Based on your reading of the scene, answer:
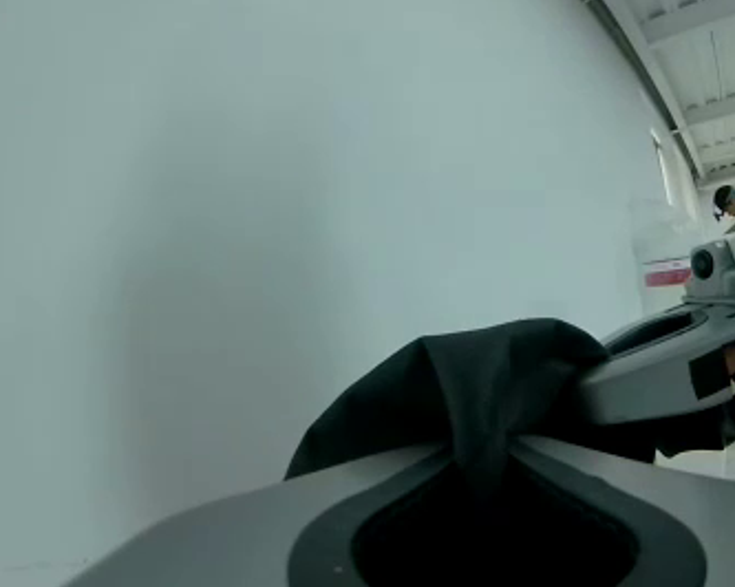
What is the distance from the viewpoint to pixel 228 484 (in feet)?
1.070

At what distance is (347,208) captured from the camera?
427 millimetres

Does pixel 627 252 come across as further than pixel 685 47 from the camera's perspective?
No

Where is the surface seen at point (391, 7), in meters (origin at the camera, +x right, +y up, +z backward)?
(0.009, 0.507, -0.490)

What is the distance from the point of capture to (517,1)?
752 mm

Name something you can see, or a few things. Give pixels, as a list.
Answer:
- backpack [477,389]

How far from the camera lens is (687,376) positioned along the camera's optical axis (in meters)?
0.087

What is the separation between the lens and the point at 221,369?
340 millimetres

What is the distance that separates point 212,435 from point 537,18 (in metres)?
1.350

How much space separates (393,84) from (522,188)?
34.6cm

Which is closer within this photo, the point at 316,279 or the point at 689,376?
the point at 689,376

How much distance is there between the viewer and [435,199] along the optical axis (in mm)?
504

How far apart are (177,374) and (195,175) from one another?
195 mm

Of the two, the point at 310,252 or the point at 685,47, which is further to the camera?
the point at 685,47

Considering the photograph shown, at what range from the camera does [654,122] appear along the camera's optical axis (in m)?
2.059

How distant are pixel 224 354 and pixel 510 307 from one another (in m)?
0.465

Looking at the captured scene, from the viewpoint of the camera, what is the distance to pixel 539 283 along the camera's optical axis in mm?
629

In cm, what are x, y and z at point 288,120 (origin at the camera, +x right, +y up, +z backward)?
(-10.6, 20.8, -39.4)
